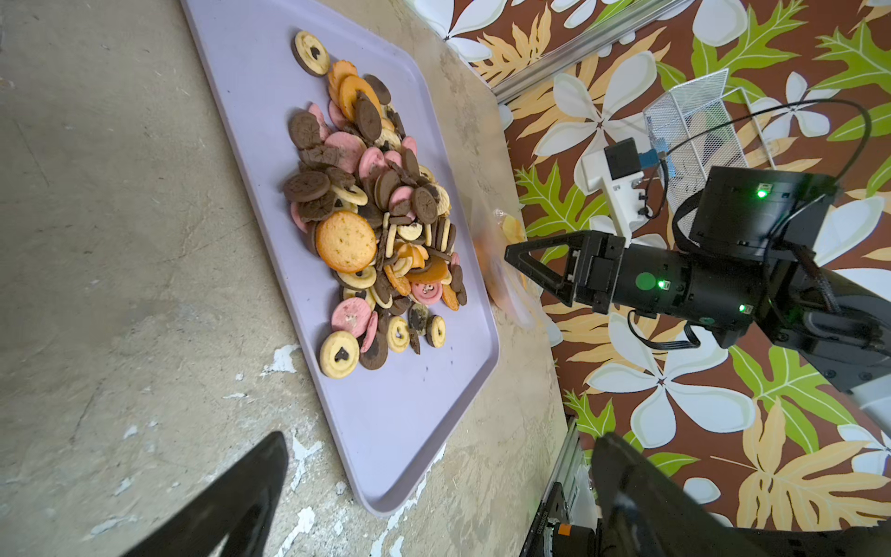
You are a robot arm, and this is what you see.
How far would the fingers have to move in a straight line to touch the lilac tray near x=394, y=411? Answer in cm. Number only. 18.0
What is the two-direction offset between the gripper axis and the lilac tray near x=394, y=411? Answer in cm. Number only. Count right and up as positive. (-4.1, -12.5)
